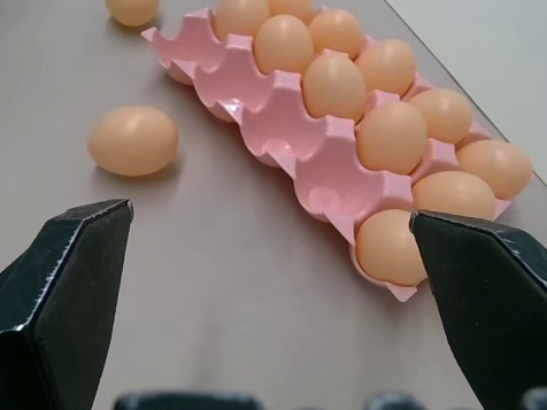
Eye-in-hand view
- How far from the camera would you say the surface at (471, 253) is? Give it in cm. Just the number.
= 8.2
- How far from the camera would you say the surface at (311, 46) is? Give it in cm. Just the number.
= 29.2
- How far from the camera would you say the surface at (291, 53) is? Give it in cm. Just the number.
= 28.3
- How far from the camera would you say the surface at (102, 139) is? Give it in cm. Just the number.
= 23.0
- How far from the camera would you say the surface at (235, 114) is? Give it in cm. Just the number.
= 25.7
- How far from the camera would you say the surface at (189, 91) is? Give it in cm. Just the number.
= 30.2
- What's the as-the-crow-flies distance from the surface at (100, 311) to the surface at (235, 114)? Give it in cm. Just the number.
= 19.3
- Please report the distance between the lens and the surface at (100, 311). Give it in cm. Just the number.
= 7.8
